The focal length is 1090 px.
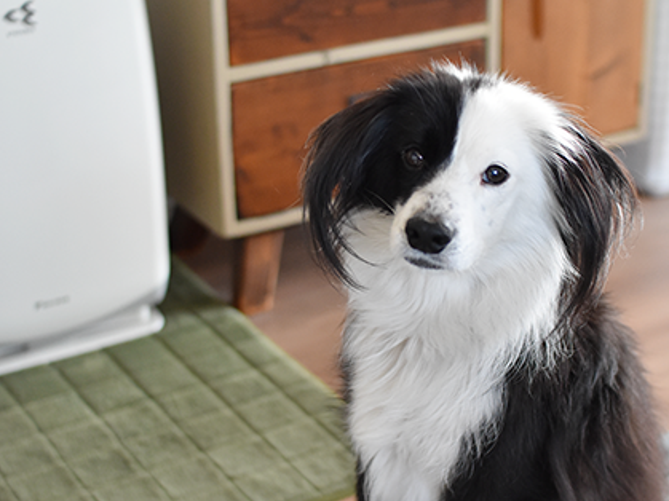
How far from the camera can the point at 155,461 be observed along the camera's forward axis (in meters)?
1.80

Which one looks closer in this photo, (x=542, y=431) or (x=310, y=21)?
(x=542, y=431)

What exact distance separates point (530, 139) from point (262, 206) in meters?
1.08

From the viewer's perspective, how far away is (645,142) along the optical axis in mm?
2723

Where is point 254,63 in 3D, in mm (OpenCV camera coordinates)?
(-146, -346, 2039)

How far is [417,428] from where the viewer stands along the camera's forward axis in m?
1.20

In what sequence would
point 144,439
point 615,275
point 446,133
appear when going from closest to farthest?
point 446,133
point 144,439
point 615,275

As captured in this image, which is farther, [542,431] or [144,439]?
[144,439]

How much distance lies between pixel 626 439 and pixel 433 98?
45 cm

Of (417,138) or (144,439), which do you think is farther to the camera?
(144,439)

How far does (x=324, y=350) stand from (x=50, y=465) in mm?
569

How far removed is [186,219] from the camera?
2.49 meters

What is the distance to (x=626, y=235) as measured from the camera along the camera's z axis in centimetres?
113

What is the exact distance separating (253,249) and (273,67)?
369 millimetres

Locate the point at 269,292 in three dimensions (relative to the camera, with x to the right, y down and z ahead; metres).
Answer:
(-0.13, 0.09, 2.26)

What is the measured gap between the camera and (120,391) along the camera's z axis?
199 centimetres

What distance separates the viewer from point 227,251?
2.52 metres

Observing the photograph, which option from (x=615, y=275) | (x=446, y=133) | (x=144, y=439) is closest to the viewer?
(x=446, y=133)

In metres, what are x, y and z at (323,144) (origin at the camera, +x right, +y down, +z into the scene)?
(-0.01, -0.11, 1.18)

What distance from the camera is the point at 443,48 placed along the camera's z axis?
2.23 metres

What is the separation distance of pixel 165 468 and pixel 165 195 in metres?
0.67

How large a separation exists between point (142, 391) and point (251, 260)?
14.5 inches

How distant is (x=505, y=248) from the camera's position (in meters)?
1.16
